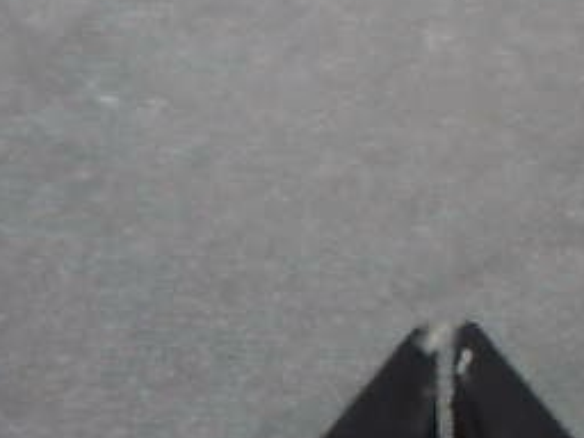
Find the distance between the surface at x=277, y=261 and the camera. 31.0 cm
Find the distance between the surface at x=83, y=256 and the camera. 31.2 cm
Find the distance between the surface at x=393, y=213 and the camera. 32.7 cm
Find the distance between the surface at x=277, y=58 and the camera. 39.8 cm
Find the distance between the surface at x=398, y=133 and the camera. 36.1 cm
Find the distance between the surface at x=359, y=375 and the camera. 27.6 cm
